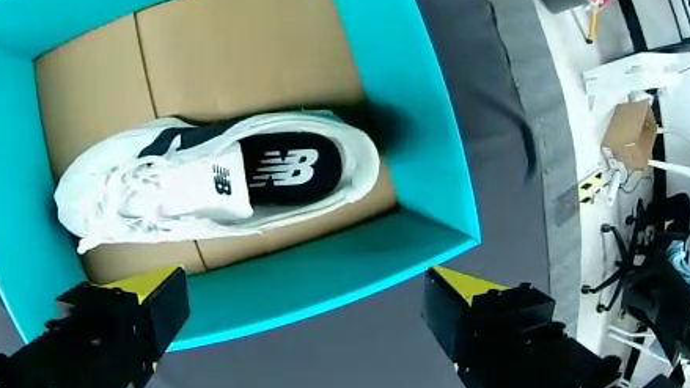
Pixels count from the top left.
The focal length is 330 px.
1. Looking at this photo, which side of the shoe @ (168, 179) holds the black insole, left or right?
right
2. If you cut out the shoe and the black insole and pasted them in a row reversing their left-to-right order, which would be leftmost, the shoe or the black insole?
the black insole
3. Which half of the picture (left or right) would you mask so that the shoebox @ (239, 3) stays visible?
right
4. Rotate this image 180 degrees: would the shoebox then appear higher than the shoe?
no
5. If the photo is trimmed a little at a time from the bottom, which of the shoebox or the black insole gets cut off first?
the black insole
